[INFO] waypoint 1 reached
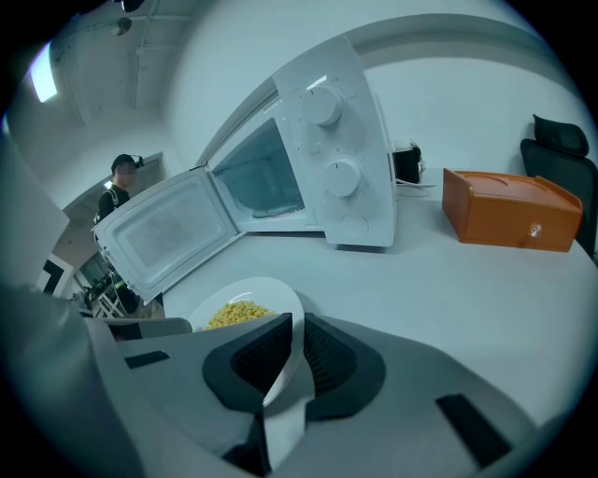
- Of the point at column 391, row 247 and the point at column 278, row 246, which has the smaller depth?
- The point at column 391, row 247.
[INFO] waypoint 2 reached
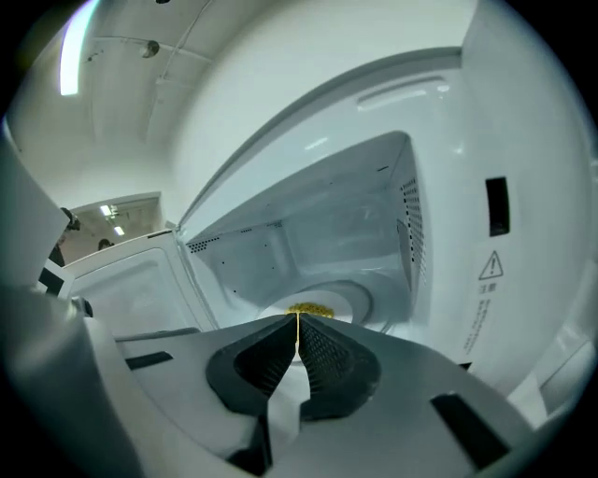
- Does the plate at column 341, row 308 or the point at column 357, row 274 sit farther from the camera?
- The point at column 357, row 274 is more distant.
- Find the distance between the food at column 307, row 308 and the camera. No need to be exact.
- Close to 219 millimetres.
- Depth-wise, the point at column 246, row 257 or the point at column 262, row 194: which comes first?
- The point at column 262, row 194 is in front.
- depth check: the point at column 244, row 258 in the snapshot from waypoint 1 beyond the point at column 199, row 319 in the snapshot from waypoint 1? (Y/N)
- Y
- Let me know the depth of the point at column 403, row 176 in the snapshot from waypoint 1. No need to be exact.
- Maybe 385 millimetres.
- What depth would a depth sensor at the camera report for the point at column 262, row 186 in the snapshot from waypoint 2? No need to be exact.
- It's 80 millimetres away.
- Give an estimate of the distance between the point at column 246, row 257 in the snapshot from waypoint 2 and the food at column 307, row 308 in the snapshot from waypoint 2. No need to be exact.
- I get 187 millimetres.
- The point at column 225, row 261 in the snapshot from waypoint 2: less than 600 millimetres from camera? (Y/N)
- Y
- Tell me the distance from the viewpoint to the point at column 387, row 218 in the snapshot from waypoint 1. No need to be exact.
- About 145 millimetres from the camera.
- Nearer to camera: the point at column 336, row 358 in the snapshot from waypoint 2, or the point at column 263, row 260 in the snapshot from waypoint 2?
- Should be the point at column 336, row 358 in the snapshot from waypoint 2.
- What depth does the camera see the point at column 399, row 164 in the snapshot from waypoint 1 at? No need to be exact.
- The depth is 376 millimetres.
